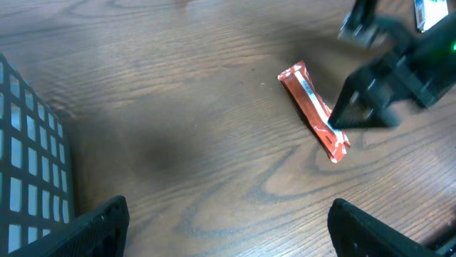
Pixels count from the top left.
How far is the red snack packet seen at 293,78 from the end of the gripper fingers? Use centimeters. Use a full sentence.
The red snack packet seen at 293,78 is located 34.2 cm from the end effector's fingertips.
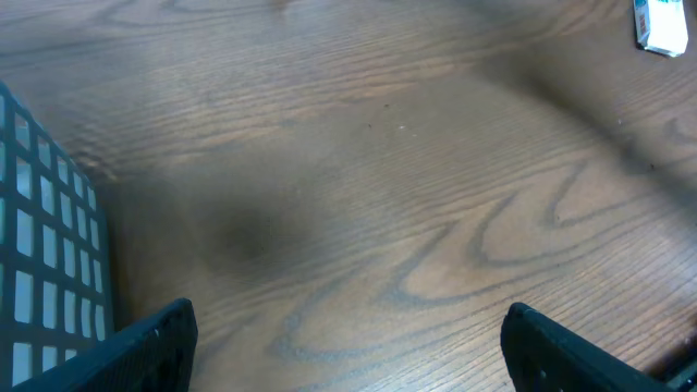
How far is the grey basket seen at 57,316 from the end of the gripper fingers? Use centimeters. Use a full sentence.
The grey basket seen at 57,316 is located 20.1 cm from the end effector's fingertips.
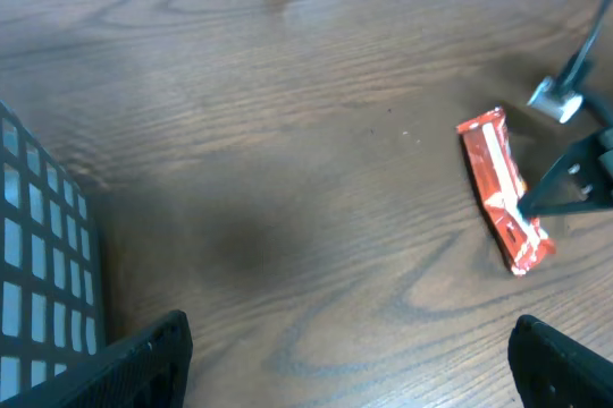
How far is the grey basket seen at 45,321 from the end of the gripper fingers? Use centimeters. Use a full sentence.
The grey basket seen at 45,321 is located 20.2 cm from the end effector's fingertips.
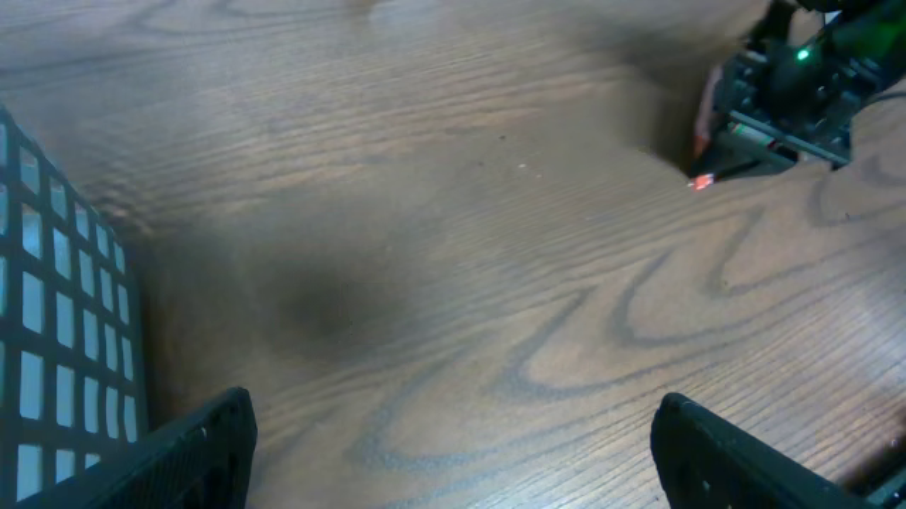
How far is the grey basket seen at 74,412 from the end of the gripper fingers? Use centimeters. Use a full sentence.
The grey basket seen at 74,412 is located 20.0 cm from the end effector's fingertips.
